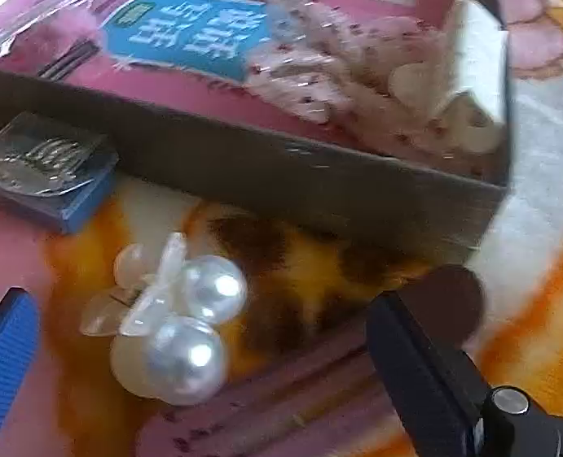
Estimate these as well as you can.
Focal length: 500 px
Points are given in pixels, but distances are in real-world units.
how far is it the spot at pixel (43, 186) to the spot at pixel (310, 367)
101 mm.
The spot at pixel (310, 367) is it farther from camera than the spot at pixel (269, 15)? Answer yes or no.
No.
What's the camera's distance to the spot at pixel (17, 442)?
123 mm.
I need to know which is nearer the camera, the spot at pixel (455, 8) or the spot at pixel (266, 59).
The spot at pixel (266, 59).
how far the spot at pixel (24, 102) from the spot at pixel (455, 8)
183 mm.
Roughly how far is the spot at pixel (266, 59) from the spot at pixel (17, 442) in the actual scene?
147 mm.
